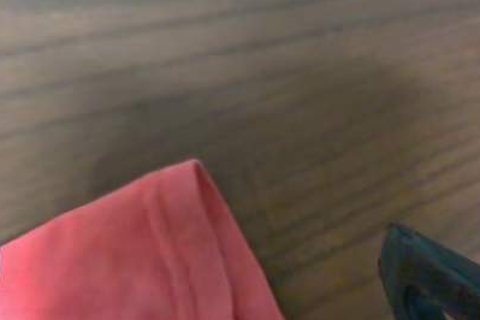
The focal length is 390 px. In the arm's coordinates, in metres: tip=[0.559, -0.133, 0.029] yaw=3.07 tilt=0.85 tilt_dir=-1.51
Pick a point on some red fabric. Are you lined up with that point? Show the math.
Red fabric: pixel (136, 266)
Spot straight below the gripper: (200, 266)
Gap right in the image ≈ -0.022 m
Gap up in the image ≈ 0.000 m
Image right, in the arm's axes = (cos(yaw), sin(yaw)) = (cos(3.07), sin(3.07)) = (-0.997, 0.072)
Image up, in the arm's axes = (-sin(yaw), cos(yaw)) = (-0.072, -0.997)
Move = gap right × image right + gap up × image up = -0.022 × (-0.997, 0.072) + 0.000 × (-0.072, -0.997) = (0.022, -0.002) m
Goal = tip + move = (0.559, -0.133) + (0.022, -0.002) = (0.581, -0.135) m
Distance to move = √(0.022² + (-0.002)²) = 0.022 m
Lined up (within 0.02 m)? 0.022 ≥ 0.02, so no
